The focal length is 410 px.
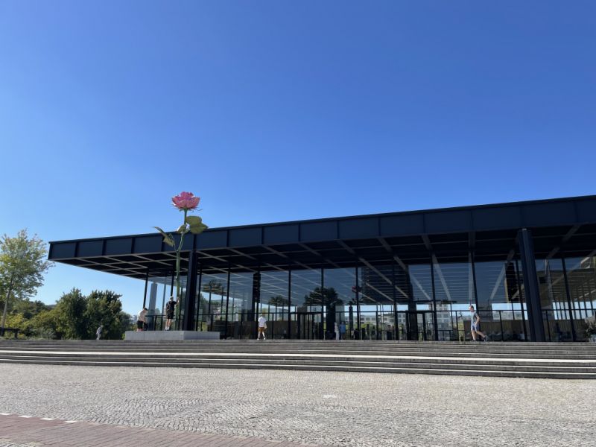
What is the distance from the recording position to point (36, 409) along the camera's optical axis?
677cm

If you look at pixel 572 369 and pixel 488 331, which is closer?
pixel 572 369

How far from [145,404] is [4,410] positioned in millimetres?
2169

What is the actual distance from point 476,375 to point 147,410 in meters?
9.23

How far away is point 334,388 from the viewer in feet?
30.1

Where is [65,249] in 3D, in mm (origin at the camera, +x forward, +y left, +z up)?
(26594, 15123, -1718)

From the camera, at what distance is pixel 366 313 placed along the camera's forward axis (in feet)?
83.7

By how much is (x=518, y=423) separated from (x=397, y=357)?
8177 mm

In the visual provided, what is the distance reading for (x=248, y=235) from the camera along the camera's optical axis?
2344 centimetres

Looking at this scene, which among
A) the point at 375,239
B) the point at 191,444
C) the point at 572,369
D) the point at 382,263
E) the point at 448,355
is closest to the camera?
the point at 191,444

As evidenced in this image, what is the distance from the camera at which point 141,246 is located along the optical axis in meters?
25.3

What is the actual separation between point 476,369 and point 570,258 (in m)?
16.7

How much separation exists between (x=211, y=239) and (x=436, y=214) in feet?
41.4

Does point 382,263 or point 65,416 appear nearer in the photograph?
point 65,416

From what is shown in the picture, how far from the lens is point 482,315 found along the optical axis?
2448 centimetres

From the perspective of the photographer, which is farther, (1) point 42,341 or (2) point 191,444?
(1) point 42,341

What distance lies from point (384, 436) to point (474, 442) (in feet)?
3.40

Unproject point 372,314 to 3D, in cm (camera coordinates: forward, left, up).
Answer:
(2547, -466, -568)

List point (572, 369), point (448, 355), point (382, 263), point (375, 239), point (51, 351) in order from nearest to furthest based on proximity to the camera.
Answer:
point (572, 369)
point (448, 355)
point (51, 351)
point (375, 239)
point (382, 263)

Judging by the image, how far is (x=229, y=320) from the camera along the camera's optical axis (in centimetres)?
2936

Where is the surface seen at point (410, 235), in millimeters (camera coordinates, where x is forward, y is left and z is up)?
(20406, -5589, -576)

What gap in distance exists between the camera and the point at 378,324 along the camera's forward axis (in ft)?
83.0

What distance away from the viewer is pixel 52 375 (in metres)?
11.8
